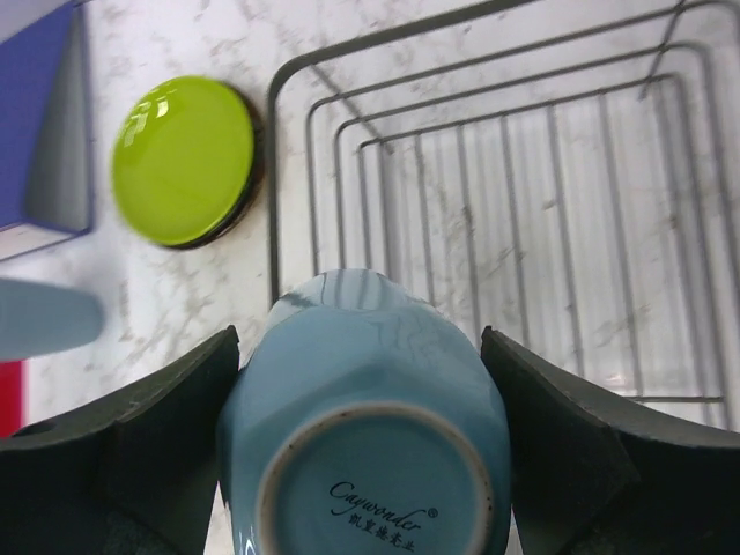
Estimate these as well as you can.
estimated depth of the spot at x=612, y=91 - 30.2 cm
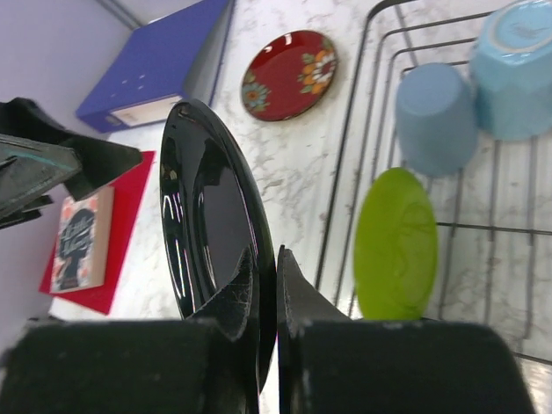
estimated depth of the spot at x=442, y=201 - 37.6 cm
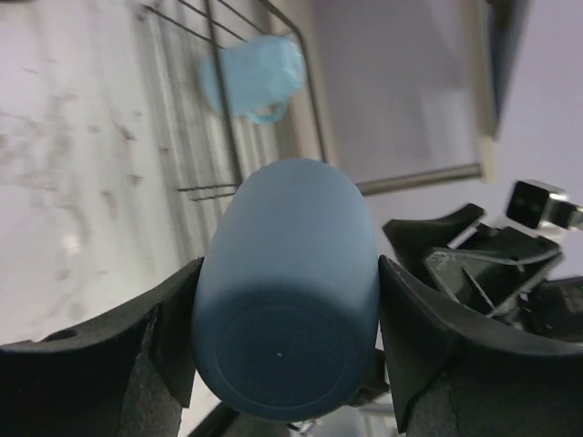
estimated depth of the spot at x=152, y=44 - 40.3 cm
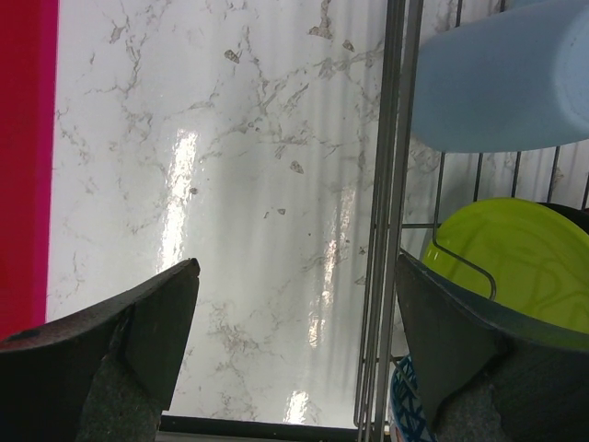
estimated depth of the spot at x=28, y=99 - 22.7 cm
